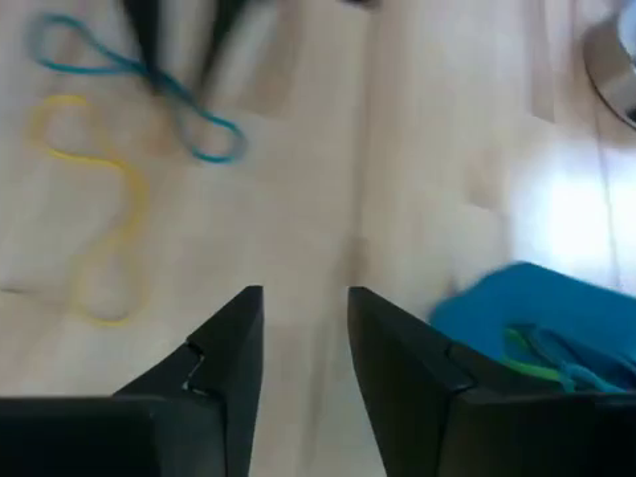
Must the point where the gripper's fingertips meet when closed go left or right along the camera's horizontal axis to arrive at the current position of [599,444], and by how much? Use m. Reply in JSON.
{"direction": "right", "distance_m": 0.025}

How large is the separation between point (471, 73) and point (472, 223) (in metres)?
0.131

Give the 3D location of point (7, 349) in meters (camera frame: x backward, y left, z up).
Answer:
(-0.186, 0.144, -0.052)

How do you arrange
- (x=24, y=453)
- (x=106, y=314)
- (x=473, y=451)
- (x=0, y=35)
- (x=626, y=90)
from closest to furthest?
(x=24, y=453) < (x=473, y=451) < (x=106, y=314) < (x=0, y=35) < (x=626, y=90)

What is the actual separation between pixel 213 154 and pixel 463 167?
0.585ft

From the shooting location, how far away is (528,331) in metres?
0.287

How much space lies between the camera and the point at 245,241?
0.244 meters

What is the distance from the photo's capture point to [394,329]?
0.273 feet

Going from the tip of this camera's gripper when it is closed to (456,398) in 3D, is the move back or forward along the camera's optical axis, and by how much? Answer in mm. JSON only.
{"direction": "back", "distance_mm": 48}

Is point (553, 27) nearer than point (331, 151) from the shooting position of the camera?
No

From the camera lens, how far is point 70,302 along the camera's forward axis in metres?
0.202

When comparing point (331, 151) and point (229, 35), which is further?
point (331, 151)

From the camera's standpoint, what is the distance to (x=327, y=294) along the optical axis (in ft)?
0.829

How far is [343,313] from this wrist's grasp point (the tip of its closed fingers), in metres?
0.146

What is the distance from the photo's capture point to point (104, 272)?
0.212 m

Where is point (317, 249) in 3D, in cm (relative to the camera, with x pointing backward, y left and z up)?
(-25.9, 0.1, -0.7)

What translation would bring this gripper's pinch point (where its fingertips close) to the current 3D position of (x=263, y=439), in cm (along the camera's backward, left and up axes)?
(-10.6, 2.7, -8.4)

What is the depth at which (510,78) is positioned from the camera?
1.209ft

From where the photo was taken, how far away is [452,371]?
2.70 inches

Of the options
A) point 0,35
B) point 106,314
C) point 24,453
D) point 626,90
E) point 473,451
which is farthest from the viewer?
point 626,90

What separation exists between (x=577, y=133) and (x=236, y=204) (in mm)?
298

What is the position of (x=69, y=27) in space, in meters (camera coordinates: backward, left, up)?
(-0.244, 0.150, 0.128)

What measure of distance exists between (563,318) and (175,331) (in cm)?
22.8

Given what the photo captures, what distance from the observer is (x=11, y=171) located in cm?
20.9

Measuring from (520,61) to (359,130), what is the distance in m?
0.181

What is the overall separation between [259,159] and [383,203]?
0.281ft
